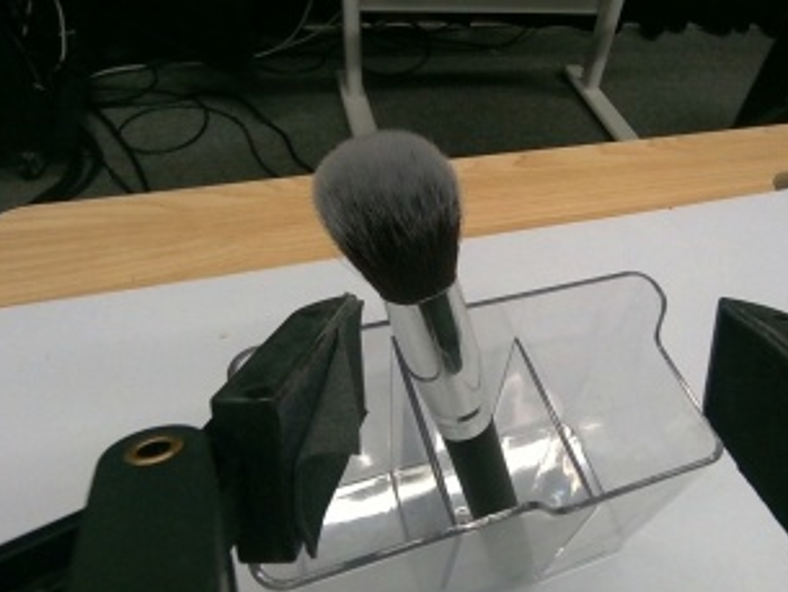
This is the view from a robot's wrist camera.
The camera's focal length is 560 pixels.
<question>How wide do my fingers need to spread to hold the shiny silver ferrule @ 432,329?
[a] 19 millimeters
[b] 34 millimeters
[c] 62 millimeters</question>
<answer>[a] 19 millimeters</answer>
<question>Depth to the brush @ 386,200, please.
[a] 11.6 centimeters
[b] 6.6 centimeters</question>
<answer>[a] 11.6 centimeters</answer>
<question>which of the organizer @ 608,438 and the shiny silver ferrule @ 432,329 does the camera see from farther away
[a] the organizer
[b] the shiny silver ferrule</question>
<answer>[a] the organizer</answer>
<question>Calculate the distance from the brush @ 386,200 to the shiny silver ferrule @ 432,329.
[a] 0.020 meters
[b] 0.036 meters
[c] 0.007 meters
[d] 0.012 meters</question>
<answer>[b] 0.036 meters</answer>
